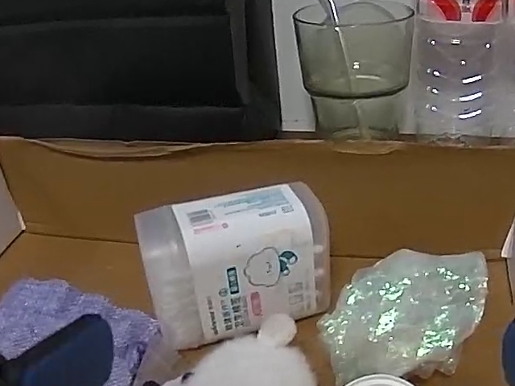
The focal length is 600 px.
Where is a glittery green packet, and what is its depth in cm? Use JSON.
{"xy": [403, 316], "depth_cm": 22.6}
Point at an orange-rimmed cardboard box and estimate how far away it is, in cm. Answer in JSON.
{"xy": [10, 211], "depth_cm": 36.1}
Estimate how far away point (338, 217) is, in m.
0.325
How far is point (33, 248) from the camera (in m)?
0.358
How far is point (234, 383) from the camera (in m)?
0.196
